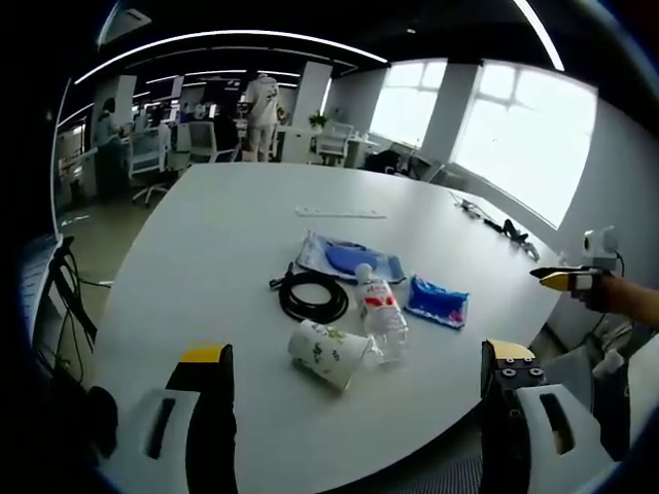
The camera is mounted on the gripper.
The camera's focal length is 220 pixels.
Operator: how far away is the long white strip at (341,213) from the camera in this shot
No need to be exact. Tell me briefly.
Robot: From the viewpoint of this photo, the long white strip at (341,213) is 0.65 meters away.
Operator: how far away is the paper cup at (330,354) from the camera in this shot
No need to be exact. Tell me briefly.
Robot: From the viewpoint of this photo, the paper cup at (330,354) is 0.22 meters away.
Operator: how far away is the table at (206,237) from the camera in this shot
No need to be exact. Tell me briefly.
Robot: From the viewpoint of this photo, the table at (206,237) is 0.41 meters away.
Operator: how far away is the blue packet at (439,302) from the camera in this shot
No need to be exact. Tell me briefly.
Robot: From the viewpoint of this photo, the blue packet at (439,302) is 0.39 meters away.
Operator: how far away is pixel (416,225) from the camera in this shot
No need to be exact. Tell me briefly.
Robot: From the viewpoint of this photo, pixel (416,225) is 0.72 meters away.
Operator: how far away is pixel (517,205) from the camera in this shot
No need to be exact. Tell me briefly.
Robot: From the viewpoint of this photo, pixel (517,205) is 1.83 meters away.
